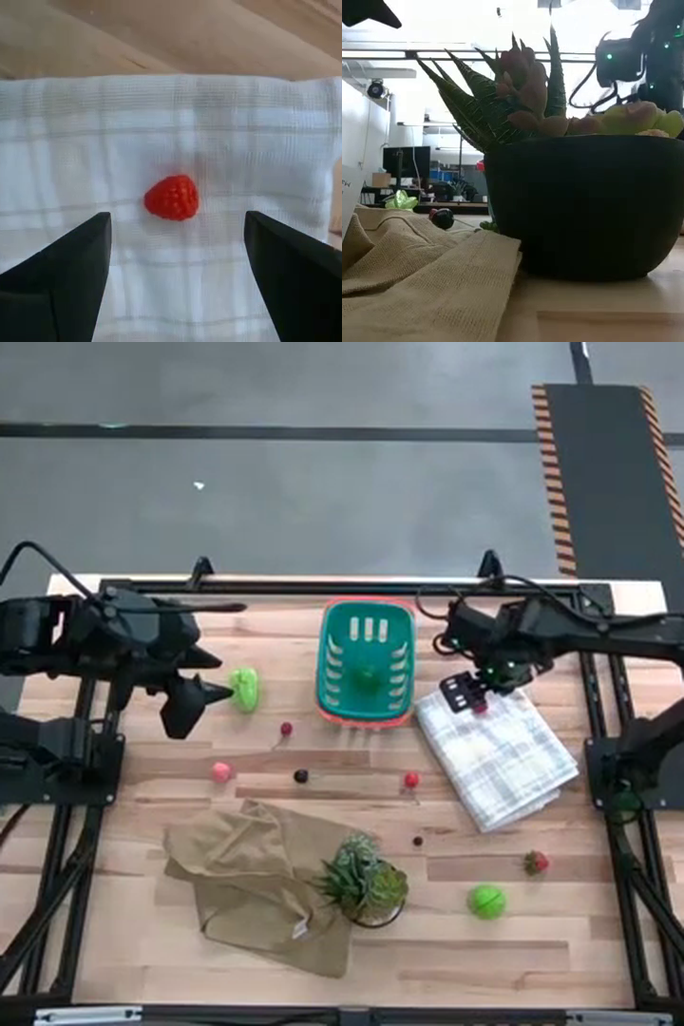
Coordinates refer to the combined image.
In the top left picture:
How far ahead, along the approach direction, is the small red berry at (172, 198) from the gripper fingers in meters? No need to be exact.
Still 0.04m.

